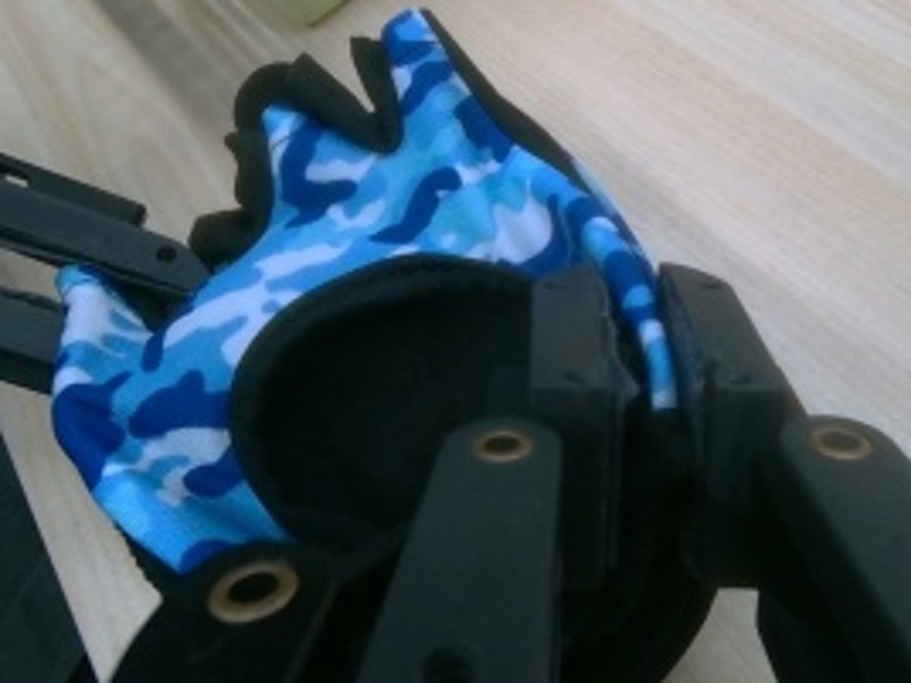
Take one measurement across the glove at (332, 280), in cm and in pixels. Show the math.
Real span ≈ 7.0 cm
Edge pixels: (54, 376), (597, 189)
Apparent span = √((597 − 54)² + (376 − 189)²) = 574 px
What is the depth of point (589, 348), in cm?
7.6
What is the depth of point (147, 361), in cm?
9.0
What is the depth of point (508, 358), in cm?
9.4
